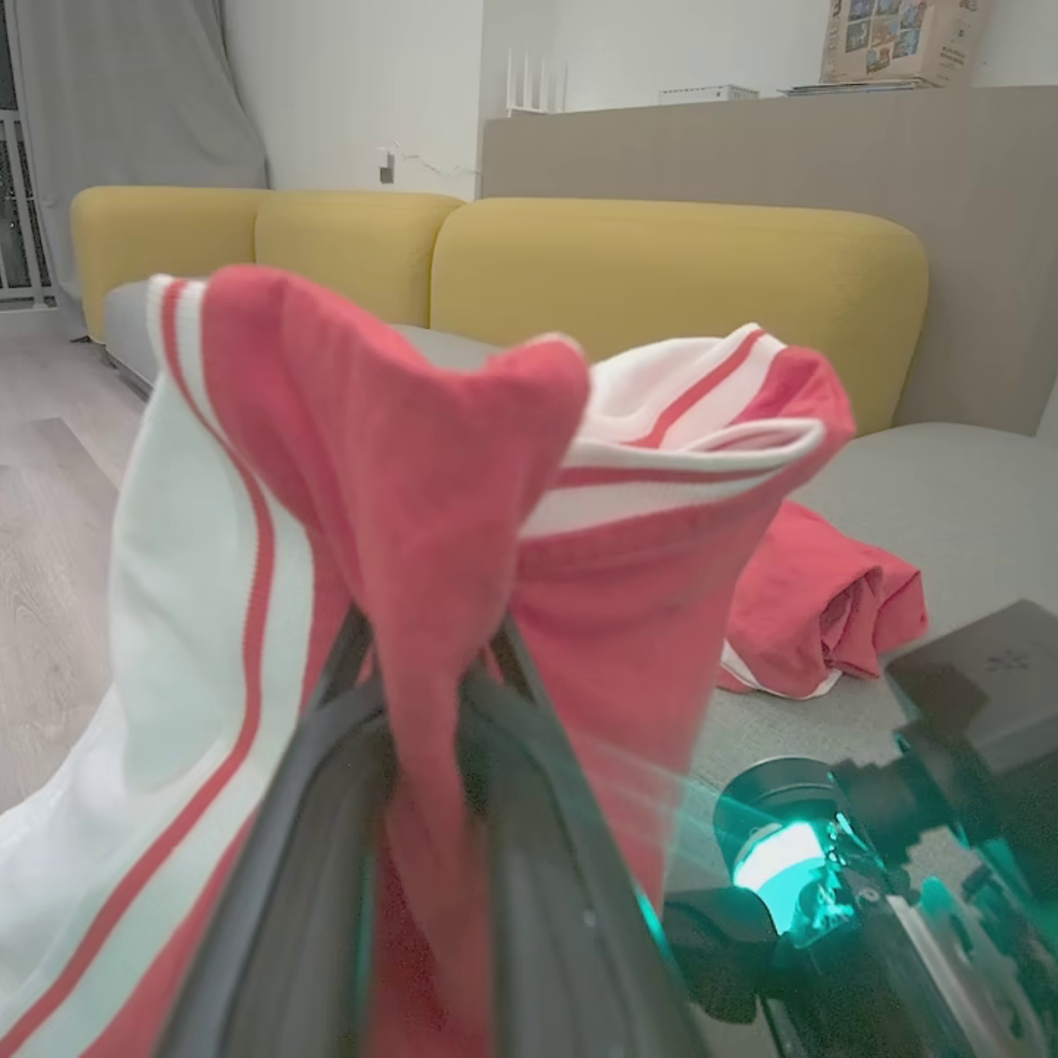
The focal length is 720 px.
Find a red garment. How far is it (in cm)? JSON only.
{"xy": [828, 597], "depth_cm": 46.9}
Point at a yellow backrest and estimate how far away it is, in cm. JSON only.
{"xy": [625, 274], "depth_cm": 145.6}
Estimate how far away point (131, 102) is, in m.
3.117
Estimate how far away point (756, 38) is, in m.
1.715
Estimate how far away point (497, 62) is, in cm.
211.1
